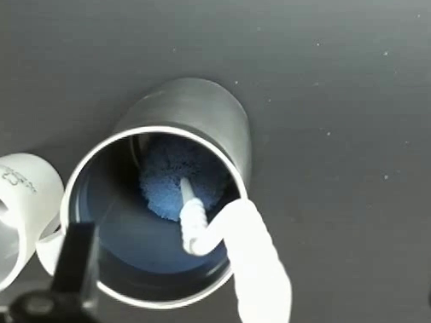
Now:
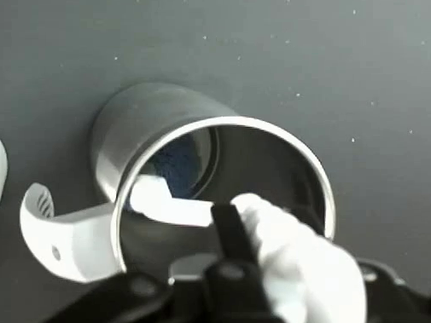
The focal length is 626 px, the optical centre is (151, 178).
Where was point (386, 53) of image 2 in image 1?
[421, 94]
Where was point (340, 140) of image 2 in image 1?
[373, 178]
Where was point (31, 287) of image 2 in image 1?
hidden
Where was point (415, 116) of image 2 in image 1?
out of view
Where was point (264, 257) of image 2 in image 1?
moved
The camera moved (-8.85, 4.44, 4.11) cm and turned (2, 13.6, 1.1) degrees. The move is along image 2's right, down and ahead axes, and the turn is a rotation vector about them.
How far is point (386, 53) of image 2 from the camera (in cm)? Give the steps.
In image 1: (421, 94)
Lens distortion: small
Corrected for the turn = (421, 94) rotated by (-2, -13.6, -1.1) degrees = (256, 118)
Parallax in x = 256 - 386 = -130 px
Pixels from centre = 256 - 151 = 105 px
Depth = (focal length · move right - pixels from centre · move ahead) / parallax = (626 · (-8.85) - 105 · 4.11) / (-130) = (-5540.1 - 431.55) / (-130) = -5971.65 / (-130) = 45.9 cm
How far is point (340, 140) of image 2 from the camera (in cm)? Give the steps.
In image 1: (373, 178)
Lens distortion: small
Corrected for the turn = (373, 178) rotated by (-2, -13.6, -1.1) degrees = (216, 197)
Parallax in x = 216 - 340 = -124 px
Pixels from centre = 216 - 151 = 65 px
Depth = (focal length · move right - pixels from centre · move ahead) / parallax = (626 · (-8.85) - 65 · 4.11) / (-124) = (-5540.1 - 267.15) / (-124) = -5807.25 / (-124) = 46.8 cm
